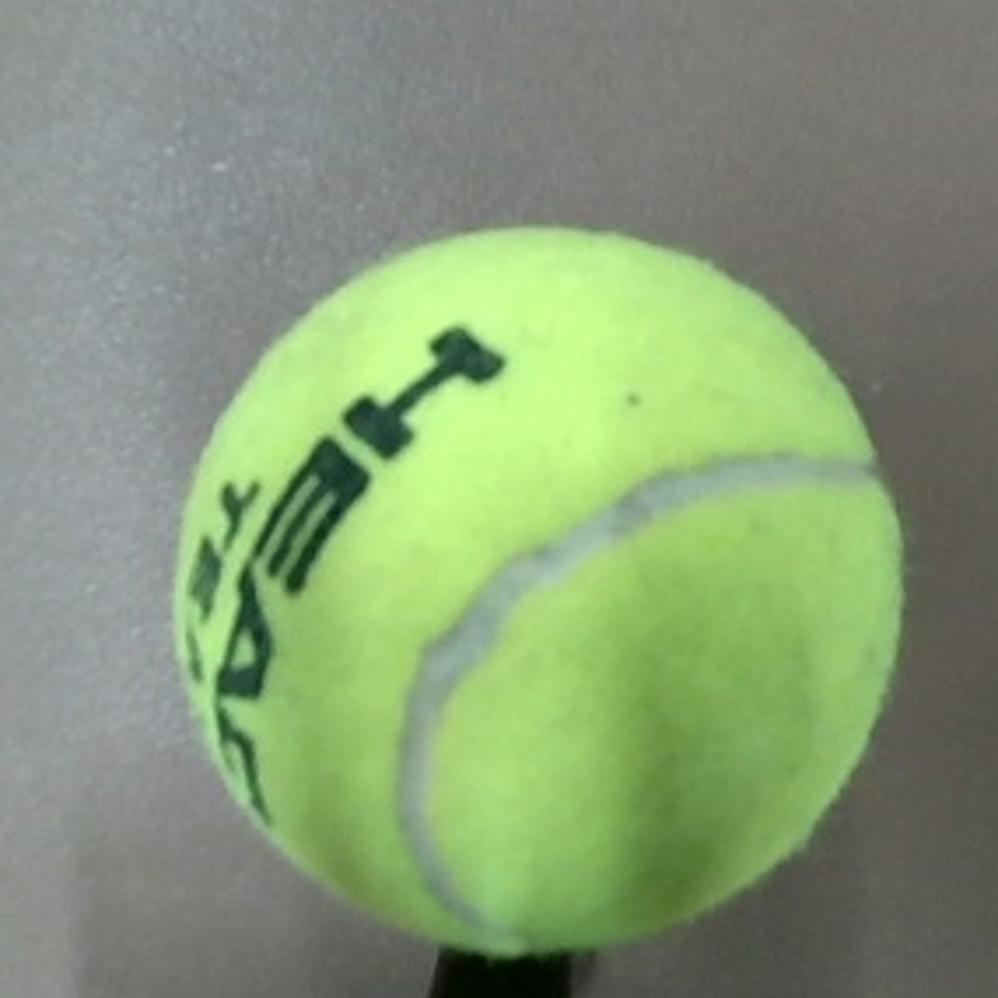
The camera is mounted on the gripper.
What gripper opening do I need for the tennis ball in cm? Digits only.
6.2
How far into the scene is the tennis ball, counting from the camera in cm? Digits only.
10.0
